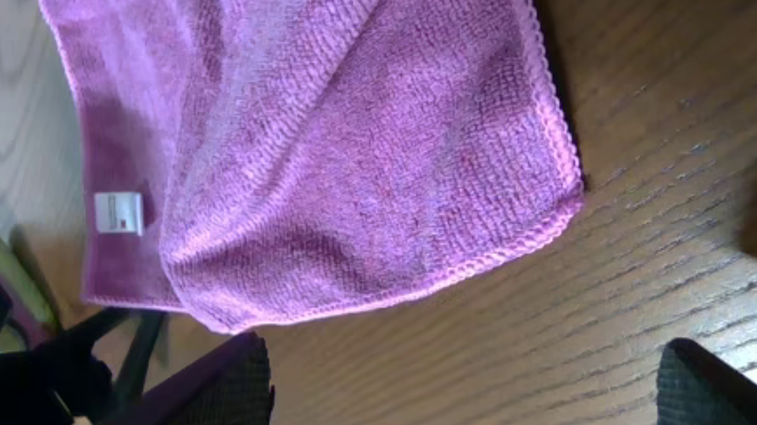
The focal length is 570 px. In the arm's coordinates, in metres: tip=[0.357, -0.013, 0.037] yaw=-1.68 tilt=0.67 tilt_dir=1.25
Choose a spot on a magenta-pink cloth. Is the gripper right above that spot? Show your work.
Magenta-pink cloth: at (287, 9)
Where the gripper would land: (590, 274)
Error right in the picture ≈ -0.081 m
Error up in the picture ≈ 0.059 m
Picture right, in the arm's axes = (cos(yaw), sin(yaw)) = (cos(-1.68), sin(-1.68)) = (-0.109, -0.994)
Picture up, in the arm's axes = (-sin(yaw), cos(yaw)) = (0.994, -0.109)
Move = error right × picture right + error up × picture up = -0.081 × (-0.109, -0.994) + 0.059 × (0.994, -0.109) = (0.067, 0.074) m
Goal = tip + move = (0.357, -0.013) + (0.067, 0.074) = (0.424, 0.061) m
Length of the move = √(0.067² + 0.074²) = 0.100 m
Lined up (within 0.02 m)? 0.100 ≥ 0.02, so no
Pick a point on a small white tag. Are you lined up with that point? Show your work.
Small white tag: at (118, 203)
Where the gripper would land: (590, 274)
Error right in the picture ≈ -0.238 m
Error up in the picture ≈ -0.034 m, after correcting for the viewing angle (in raw pixels, the point is above the landing spot)
Picture right, in the arm's axes = (cos(yaw), sin(yaw)) = (cos(-1.68), sin(-1.68)) = (-0.109, -0.994)
Picture up, in the arm's axes = (-sin(yaw), cos(yaw)) = (0.994, -0.109)
Move = error right × picture right + error up × picture up = -0.238 × (-0.109, -0.994) + (-0.034) × (0.994, -0.109) = (-0.008, 0.240) m
Goal = tip + move = (0.357, -0.013) + (-0.008, 0.240) = (0.349, 0.227) m
Length of the move = √((-0.008)² + 0.240²) = 0.240 m
Lined up (within 0.02 m)? 0.240 ≥ 0.02, so no
